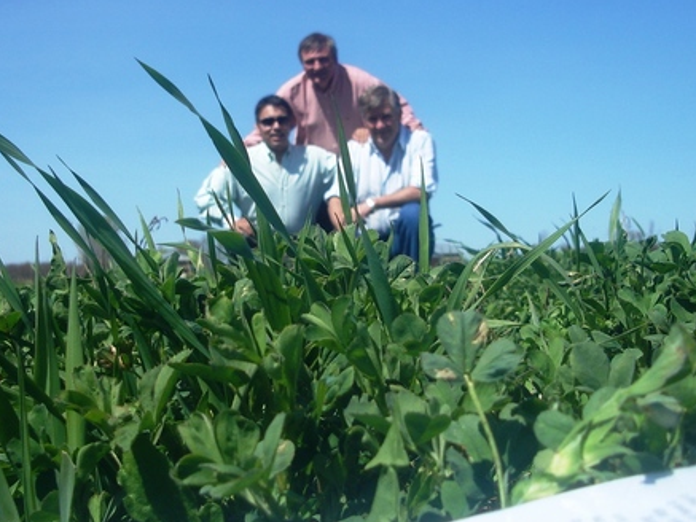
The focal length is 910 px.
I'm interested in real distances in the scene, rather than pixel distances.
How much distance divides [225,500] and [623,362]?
467 mm

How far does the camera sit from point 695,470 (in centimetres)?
86

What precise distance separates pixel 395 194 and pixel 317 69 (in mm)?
1455

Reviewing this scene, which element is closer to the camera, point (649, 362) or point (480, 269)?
point (649, 362)

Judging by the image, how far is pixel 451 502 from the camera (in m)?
0.92

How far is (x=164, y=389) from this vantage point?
111 cm

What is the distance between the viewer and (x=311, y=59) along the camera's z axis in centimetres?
665

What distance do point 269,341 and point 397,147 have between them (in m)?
5.05

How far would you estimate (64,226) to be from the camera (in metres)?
1.35

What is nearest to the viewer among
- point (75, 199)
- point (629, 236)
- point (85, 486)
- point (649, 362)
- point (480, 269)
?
point (85, 486)

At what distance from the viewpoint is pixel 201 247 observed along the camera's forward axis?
2.09 m

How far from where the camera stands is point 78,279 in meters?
1.73

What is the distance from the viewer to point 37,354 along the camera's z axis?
117cm

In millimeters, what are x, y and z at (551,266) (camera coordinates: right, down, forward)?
(365, 10, 1637)

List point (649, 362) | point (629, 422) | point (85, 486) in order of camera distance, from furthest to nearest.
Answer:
point (649, 362)
point (85, 486)
point (629, 422)

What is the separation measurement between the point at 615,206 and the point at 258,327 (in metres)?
1.56

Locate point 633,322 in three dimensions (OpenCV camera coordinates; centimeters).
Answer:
(49, 11, 158)

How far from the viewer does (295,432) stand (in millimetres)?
1086

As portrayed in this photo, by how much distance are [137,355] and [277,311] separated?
0.36 metres

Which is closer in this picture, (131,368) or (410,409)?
(410,409)

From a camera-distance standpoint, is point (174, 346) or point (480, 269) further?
point (480, 269)

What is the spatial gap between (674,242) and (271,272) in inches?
42.0

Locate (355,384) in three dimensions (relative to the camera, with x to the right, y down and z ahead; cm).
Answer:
(1, 16, 122)
